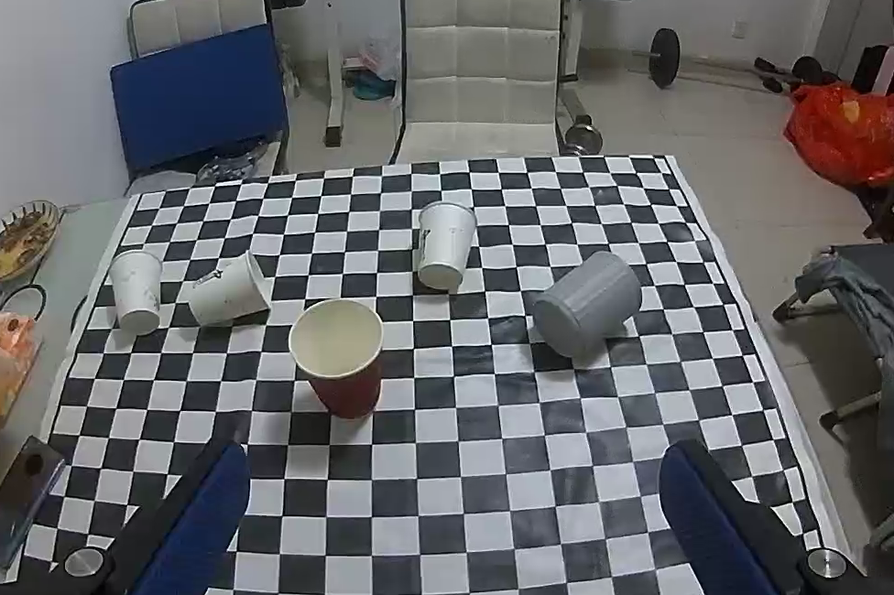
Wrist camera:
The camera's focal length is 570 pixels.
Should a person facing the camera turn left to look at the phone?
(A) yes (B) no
(B)
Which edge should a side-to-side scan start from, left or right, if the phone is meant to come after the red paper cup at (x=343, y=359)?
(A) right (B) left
(A)
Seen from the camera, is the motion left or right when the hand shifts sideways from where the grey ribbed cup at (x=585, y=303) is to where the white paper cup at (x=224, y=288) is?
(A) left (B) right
(A)
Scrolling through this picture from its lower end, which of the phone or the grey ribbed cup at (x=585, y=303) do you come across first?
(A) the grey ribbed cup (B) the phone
(B)
